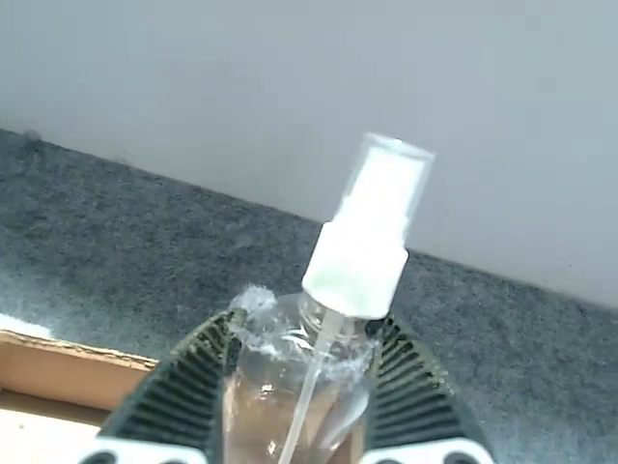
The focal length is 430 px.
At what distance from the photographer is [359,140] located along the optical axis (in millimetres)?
236

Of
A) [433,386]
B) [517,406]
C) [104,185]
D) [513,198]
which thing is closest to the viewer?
[433,386]

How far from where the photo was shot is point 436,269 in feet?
0.881

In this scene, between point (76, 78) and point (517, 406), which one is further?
point (76, 78)

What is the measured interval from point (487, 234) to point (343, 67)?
0.419 ft

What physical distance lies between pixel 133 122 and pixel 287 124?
0.318 feet

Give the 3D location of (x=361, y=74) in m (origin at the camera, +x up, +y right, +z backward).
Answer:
(0.077, 0.020, -0.212)

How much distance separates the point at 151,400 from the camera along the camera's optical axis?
0.085 metres

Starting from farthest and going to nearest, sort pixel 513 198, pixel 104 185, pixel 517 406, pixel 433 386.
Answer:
1. pixel 104 185
2. pixel 513 198
3. pixel 517 406
4. pixel 433 386

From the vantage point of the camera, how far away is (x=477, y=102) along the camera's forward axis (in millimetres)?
208

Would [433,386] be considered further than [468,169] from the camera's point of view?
No

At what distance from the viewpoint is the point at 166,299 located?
0.223m

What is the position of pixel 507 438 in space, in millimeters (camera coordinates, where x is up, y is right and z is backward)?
(-96, 87, -204)

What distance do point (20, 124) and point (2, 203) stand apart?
0.067 metres

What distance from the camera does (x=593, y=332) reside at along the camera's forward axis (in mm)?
257

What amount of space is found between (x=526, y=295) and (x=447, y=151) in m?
0.107

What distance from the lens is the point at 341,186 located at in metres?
0.259

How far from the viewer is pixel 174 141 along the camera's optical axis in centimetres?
26.5

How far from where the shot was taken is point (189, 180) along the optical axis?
28.2 centimetres

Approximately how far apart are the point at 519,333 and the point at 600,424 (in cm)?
5.6

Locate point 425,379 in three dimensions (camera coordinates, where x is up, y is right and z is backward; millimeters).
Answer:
(-31, 23, -94)

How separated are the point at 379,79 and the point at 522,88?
0.066m

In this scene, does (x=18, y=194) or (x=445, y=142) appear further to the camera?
(x=18, y=194)
